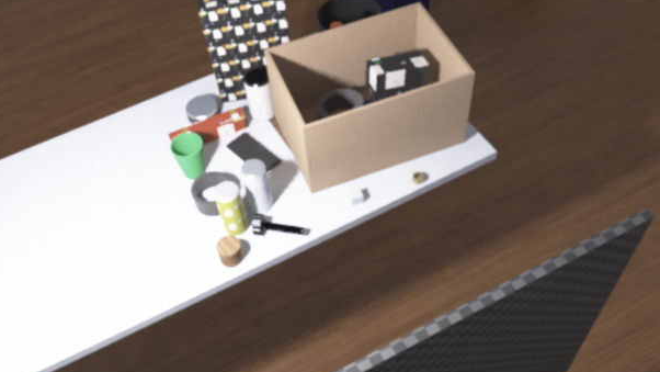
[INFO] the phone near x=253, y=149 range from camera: 5.2 feet
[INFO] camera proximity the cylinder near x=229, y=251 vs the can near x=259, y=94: the cylinder
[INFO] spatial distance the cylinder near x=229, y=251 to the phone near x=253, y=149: 1.0 feet
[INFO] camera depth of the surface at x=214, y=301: 7.1 feet
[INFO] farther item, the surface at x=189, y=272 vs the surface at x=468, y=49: the surface at x=468, y=49
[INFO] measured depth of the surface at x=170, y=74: 9.4 feet
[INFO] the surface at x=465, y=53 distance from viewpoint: 9.3 feet
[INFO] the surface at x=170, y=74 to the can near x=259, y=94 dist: 4.6 feet
